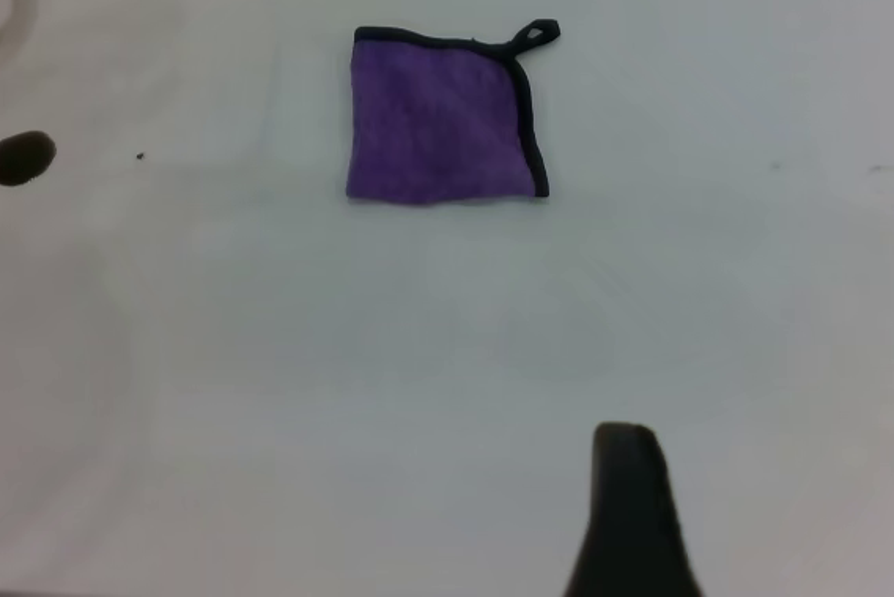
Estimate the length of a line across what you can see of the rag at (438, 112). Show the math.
Real size: about 10.8 cm
Endpoints: (353, 112), (532, 112)
Size in pixels = 532 - 353 = 179 px
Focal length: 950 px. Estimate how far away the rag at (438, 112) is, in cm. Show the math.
Depth = focal length * real size / size in pixels = 950 * 10.8 / 179 = 57.3 cm
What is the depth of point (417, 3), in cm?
62.9
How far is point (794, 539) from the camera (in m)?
0.46
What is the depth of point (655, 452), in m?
0.48
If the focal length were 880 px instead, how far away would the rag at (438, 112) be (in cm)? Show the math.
Depth = focal length * real size / size in pixels = 880 * 10.8 / 179 = 53.1 cm
